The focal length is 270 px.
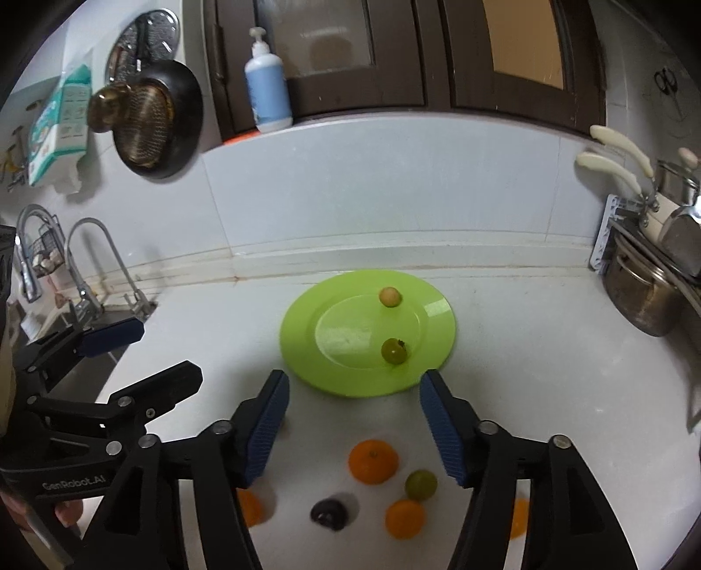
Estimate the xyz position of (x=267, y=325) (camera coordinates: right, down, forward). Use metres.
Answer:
(-0.123, 0.035, 0.368)

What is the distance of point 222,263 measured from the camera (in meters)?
0.462

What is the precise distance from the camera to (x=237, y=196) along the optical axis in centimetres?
39.1

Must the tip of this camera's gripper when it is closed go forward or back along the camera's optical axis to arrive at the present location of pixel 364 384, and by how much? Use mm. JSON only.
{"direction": "forward", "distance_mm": 134}

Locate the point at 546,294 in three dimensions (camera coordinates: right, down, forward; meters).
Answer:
(0.305, -0.010, 0.350)

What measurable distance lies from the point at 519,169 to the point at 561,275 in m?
0.208

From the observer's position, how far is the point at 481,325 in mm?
322

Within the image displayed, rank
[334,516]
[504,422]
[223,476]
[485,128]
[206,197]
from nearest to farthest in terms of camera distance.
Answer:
[223,476], [334,516], [504,422], [485,128], [206,197]

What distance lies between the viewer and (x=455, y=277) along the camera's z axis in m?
0.408

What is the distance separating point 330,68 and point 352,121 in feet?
0.424

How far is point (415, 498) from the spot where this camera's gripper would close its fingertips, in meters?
0.133

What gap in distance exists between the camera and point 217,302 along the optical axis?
42.9cm

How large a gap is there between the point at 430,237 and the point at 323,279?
0.612ft

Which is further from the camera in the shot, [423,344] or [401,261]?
[401,261]

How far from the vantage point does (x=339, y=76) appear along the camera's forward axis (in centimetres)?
31.5

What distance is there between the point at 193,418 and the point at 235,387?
2.65 inches

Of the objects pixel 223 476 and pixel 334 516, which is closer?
pixel 223 476

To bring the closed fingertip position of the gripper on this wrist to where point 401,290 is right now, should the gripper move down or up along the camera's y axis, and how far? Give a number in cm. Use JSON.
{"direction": "up", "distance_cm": 5.1}

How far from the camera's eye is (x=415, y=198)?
1.244 ft

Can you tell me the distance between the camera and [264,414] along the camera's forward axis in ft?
0.282

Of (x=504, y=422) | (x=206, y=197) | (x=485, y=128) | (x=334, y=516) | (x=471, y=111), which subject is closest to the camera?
(x=334, y=516)

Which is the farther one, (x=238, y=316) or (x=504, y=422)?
(x=238, y=316)

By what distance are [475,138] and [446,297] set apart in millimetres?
240

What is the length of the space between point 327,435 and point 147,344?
0.356 m

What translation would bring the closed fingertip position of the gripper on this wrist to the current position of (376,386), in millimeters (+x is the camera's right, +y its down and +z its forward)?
(20, 48, 127)

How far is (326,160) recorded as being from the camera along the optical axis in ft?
1.154

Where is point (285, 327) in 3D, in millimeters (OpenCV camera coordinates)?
(-88, 34, 335)
